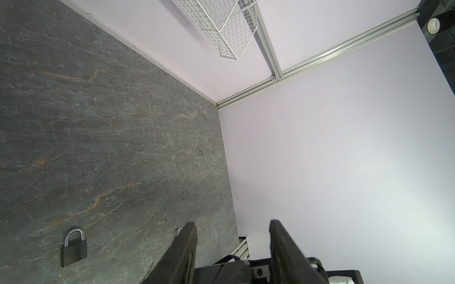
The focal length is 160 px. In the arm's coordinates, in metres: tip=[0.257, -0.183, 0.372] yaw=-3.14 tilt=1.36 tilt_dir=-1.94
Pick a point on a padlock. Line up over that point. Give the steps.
Padlock: at (73, 248)
Going straight down, the gripper lands at: (14, 263)
Error right in the image ≈ 0.058 m
Error up in the image ≈ 0.022 m
Image right, in the arm's axes = (cos(yaw), sin(yaw)) = (cos(-3.14), sin(-3.14)) = (-1.000, -0.002)
Image up, in the arm's axes = (-sin(yaw), cos(yaw)) = (0.002, -1.000)
Move = error right × image right + error up × image up = 0.058 × (-1.000, -0.002) + 0.022 × (0.002, -1.000) = (-0.058, -0.022) m
New position = tip + move = (0.257, -0.183) + (-0.058, -0.022) = (0.199, -0.205) m
Length of the move = √((-0.058)² + (-0.022)²) = 0.062 m
Lined up before moving (within 0.02 m)? 0.062 ≥ 0.02, so no
